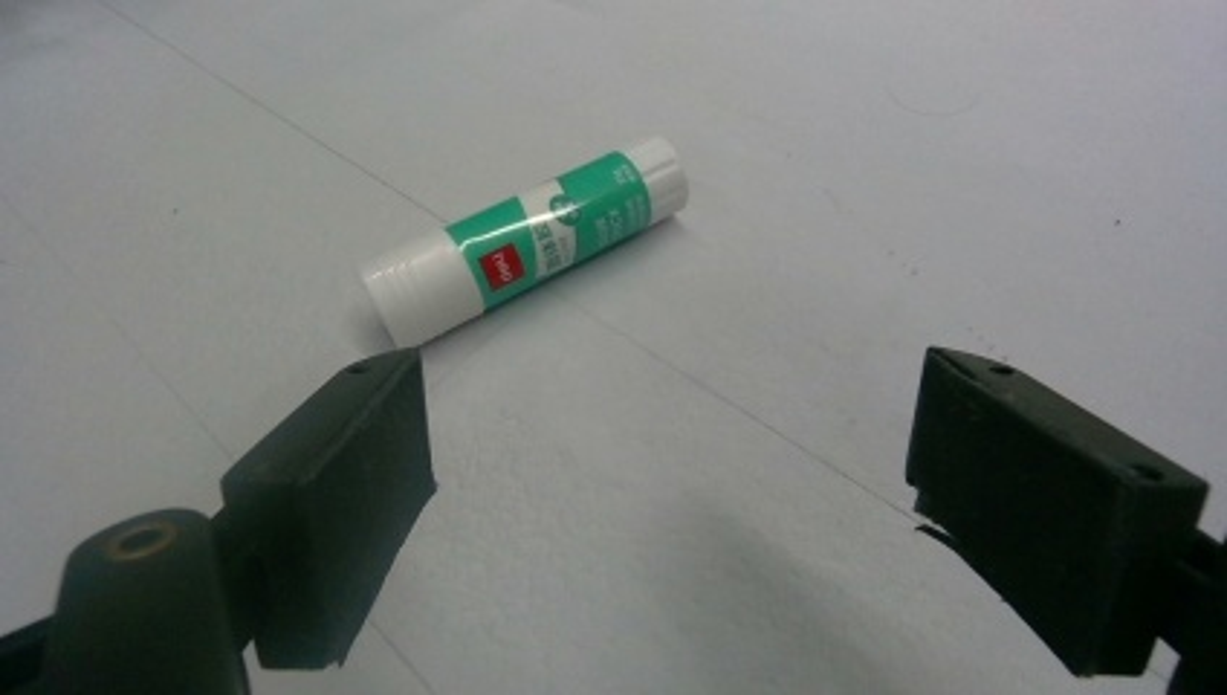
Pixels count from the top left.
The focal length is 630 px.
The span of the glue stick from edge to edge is 1 inch.
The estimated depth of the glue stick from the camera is 7 inches.
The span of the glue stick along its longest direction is 4 inches.
